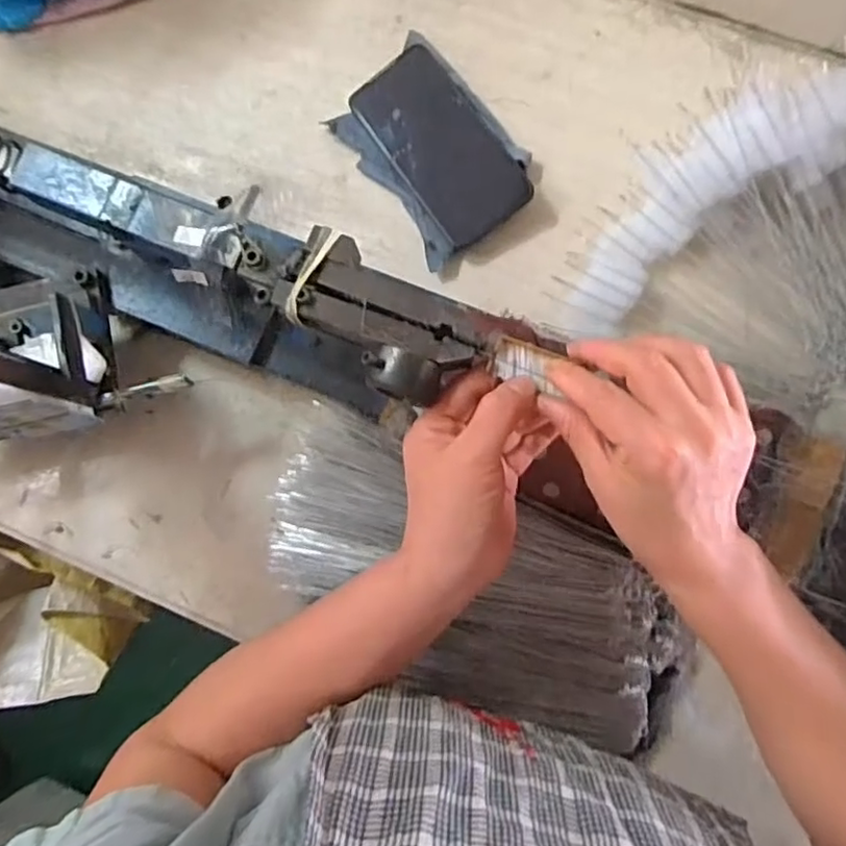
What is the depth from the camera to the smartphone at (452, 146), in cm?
53.1
